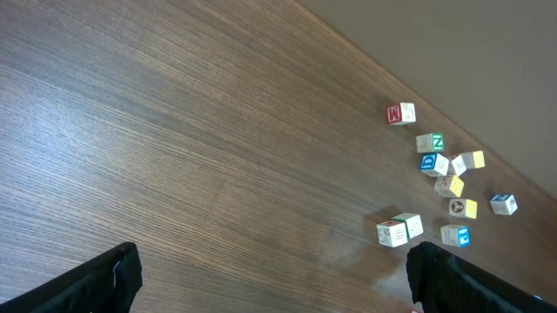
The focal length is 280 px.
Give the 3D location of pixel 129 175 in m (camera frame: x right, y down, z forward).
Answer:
(-0.159, 0.019, 0.299)

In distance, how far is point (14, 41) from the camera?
27.1cm

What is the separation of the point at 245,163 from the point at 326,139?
0.13m

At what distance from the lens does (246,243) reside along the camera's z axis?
1.132 ft

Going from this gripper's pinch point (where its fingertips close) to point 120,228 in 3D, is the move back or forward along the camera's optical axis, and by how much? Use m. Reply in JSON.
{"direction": "forward", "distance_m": 0.195}

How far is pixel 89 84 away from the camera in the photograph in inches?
11.53

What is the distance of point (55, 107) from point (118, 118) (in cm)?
5.7

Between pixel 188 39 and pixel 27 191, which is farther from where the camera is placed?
pixel 188 39

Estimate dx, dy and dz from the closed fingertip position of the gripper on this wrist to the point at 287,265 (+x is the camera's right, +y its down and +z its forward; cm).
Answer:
(1.2, 10.6, 26.9)

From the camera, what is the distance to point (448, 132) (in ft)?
1.73

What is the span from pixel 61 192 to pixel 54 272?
0.247ft

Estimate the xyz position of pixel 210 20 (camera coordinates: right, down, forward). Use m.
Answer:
(-0.087, -0.173, 0.356)

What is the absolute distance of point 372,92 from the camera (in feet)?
1.50

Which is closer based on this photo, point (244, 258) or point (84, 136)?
point (84, 136)

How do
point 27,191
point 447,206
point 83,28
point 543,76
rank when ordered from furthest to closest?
point 447,206 > point 543,76 > point 83,28 > point 27,191

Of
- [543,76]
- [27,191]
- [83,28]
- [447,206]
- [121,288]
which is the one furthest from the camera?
[447,206]

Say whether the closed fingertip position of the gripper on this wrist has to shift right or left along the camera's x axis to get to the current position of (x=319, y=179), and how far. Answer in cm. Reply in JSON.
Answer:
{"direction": "right", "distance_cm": 5.9}

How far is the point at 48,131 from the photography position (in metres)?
0.27

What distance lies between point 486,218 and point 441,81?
0.981 ft

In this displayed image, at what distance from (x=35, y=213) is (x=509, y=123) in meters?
0.68

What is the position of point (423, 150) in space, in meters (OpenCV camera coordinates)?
(0.245, -0.011, 0.476)

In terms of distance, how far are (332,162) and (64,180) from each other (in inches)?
12.53

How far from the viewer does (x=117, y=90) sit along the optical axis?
0.30 metres

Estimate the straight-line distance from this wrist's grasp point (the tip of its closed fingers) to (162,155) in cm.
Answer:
25.8

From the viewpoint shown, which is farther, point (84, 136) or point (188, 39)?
point (188, 39)

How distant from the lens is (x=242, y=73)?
366 millimetres

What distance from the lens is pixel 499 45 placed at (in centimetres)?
36.2
